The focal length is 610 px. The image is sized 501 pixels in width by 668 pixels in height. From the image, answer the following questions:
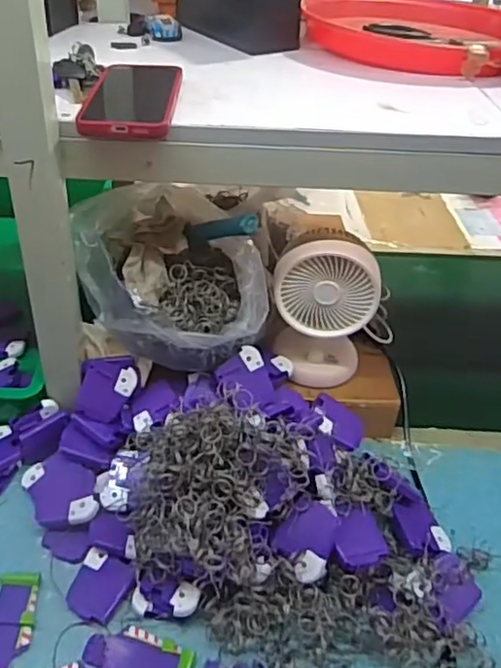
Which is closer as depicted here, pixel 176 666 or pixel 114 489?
pixel 176 666

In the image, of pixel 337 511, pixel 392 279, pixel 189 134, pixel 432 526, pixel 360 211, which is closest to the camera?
pixel 189 134

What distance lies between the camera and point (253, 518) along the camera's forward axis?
22.58 inches

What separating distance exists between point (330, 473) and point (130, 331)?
245 millimetres

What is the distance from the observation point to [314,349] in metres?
0.723

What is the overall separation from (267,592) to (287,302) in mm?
275

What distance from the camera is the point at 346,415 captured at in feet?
2.263

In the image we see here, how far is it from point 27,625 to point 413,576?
13.52 inches

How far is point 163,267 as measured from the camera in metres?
0.652

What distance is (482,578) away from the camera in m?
0.608

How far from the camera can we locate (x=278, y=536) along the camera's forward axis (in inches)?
22.57

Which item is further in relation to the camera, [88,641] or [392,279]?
[392,279]

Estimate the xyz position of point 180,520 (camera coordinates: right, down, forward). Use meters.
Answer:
(-0.061, 0.156, 0.536)

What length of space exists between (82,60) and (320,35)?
1.003 ft

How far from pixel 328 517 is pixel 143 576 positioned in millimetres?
174

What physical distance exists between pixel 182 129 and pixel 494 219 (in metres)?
0.843

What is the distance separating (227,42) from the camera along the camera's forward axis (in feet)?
2.497

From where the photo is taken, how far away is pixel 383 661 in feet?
1.826

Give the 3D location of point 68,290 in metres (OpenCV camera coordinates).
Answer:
(-0.181, -0.045, 0.593)

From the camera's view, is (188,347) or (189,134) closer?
(189,134)

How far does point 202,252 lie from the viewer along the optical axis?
2.253 feet

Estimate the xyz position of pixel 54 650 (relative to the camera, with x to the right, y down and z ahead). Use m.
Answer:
(-0.168, 0.266, 0.541)

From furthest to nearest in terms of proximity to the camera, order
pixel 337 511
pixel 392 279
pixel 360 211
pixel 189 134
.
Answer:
pixel 392 279 > pixel 360 211 > pixel 337 511 > pixel 189 134
